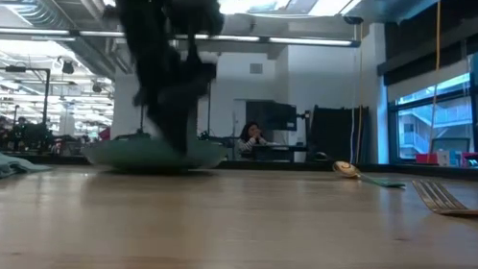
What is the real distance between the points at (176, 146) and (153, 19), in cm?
17.0
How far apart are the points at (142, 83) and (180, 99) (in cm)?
9.1
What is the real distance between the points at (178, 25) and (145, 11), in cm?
4.8
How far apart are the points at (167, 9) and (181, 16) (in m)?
0.025
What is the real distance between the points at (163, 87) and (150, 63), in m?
0.071
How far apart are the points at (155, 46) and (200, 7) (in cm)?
7.6
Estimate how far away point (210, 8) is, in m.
0.402
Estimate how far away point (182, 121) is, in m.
0.428
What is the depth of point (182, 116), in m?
0.425
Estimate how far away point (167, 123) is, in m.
0.417
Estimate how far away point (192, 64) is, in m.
0.420
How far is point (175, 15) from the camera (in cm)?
40.0
